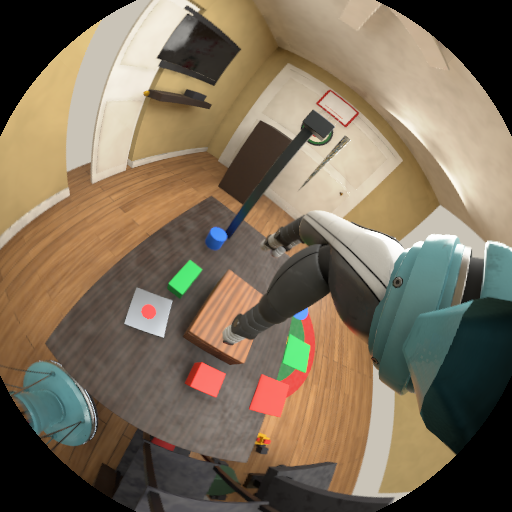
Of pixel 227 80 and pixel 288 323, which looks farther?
pixel 227 80

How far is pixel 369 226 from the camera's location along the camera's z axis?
2.836 meters

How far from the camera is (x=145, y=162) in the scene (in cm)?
172.0

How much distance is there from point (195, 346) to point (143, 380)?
156 mm

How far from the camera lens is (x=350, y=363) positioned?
175.5cm

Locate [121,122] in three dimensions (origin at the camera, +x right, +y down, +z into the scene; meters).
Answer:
(-1.305, -1.295, 0.906)

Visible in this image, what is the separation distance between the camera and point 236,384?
1.122 feet

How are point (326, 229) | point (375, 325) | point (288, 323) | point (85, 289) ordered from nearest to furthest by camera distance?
point (375, 325) → point (326, 229) → point (288, 323) → point (85, 289)

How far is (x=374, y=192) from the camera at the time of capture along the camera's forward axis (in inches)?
96.10

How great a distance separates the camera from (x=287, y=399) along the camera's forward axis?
42.65 inches

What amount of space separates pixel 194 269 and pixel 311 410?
1.731 m

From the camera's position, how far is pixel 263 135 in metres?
1.752

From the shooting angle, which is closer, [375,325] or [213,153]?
[375,325]

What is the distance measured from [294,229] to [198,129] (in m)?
3.088

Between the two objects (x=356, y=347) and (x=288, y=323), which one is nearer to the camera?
(x=288, y=323)

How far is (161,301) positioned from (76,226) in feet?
4.683

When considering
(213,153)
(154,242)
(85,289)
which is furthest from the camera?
(213,153)

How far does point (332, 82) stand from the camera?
153.5 centimetres

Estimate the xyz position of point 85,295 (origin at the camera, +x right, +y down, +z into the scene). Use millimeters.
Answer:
(-397, 92, 246)

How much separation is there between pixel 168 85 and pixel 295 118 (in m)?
1.974

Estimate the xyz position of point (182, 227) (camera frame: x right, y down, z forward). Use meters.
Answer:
(-0.251, -0.097, 0.539)

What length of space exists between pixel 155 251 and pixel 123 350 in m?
0.284

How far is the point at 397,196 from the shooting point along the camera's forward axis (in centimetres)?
228.1
